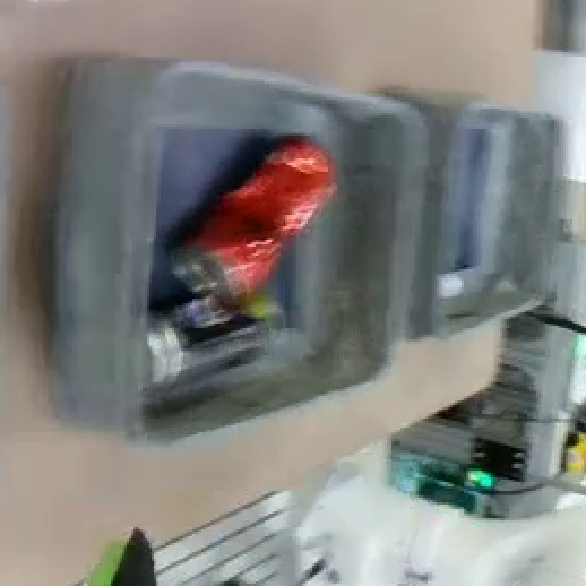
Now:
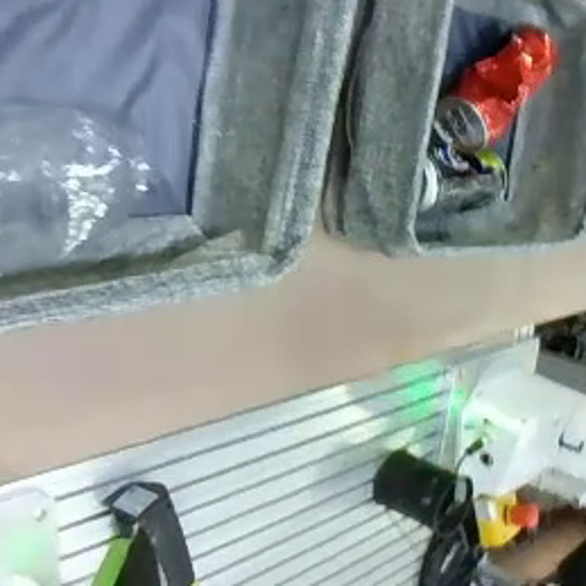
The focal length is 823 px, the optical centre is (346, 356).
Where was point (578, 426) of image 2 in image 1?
[424, 547]
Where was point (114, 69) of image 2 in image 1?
out of view
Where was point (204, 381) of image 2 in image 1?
out of view
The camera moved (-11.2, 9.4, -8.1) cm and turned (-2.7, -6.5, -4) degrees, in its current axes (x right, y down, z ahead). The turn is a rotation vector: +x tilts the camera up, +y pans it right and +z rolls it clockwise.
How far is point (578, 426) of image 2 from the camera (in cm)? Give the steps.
In image 1: (424, 547)
Lens distortion: too large to triangulate
Estimated depth ≈ 103.7 cm
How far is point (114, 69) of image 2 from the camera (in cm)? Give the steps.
In image 1: out of view, so can't triangulate
Estimated depth ≈ 40.7 cm
